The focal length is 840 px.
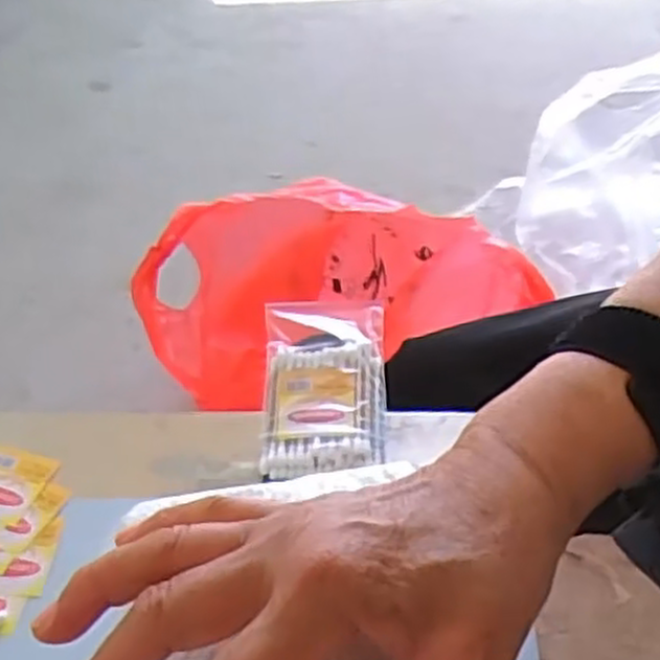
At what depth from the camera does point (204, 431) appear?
0.44m

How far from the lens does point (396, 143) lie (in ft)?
5.01

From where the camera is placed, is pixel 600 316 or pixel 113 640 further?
pixel 600 316

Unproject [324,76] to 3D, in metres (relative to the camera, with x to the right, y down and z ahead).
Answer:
(-0.010, -0.474, 1.630)

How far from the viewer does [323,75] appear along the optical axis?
1629mm

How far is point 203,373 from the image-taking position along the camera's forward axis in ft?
2.85

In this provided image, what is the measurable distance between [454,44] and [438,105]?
7.39 inches

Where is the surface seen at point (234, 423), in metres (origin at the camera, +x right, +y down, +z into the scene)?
(-0.051, 0.050, 0.444)

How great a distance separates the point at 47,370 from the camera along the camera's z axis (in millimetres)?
1170

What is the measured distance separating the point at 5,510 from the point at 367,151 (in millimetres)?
1214

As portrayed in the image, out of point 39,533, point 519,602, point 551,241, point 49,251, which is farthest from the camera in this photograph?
point 49,251

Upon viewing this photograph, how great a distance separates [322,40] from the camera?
5.566 feet

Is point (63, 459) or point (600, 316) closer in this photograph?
point (600, 316)

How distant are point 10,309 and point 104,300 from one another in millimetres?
133

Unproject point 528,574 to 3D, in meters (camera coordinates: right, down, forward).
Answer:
(0.057, 0.070, 0.236)

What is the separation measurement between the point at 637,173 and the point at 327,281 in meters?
0.39

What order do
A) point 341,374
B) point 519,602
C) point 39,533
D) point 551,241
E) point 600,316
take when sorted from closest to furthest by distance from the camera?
point 519,602
point 600,316
point 39,533
point 341,374
point 551,241

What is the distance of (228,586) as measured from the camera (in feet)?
0.79

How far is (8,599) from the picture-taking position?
0.37 metres

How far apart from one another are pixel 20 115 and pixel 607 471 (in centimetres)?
153.6

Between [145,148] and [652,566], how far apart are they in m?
1.34

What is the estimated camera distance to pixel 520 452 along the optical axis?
0.838 feet
